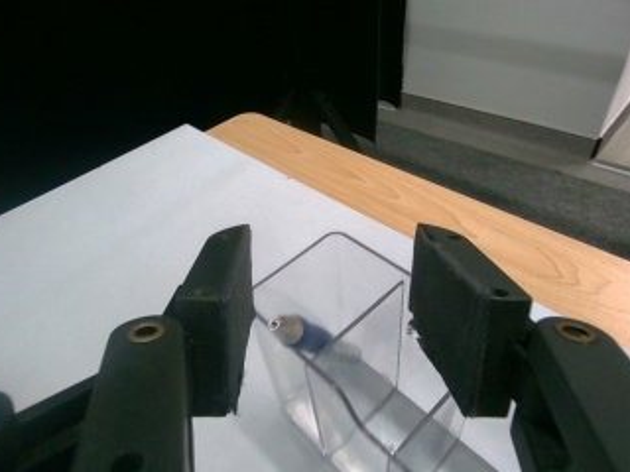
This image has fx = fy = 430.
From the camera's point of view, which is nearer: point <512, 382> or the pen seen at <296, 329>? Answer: point <512, 382>
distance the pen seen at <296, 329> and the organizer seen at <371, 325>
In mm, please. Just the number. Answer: 53
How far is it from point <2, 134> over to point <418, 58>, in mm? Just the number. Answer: 1448
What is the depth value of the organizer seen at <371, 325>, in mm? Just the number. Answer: 185
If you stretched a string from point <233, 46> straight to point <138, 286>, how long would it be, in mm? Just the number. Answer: 1018
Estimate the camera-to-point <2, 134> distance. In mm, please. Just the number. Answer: 801
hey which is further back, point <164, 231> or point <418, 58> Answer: point <418, 58>
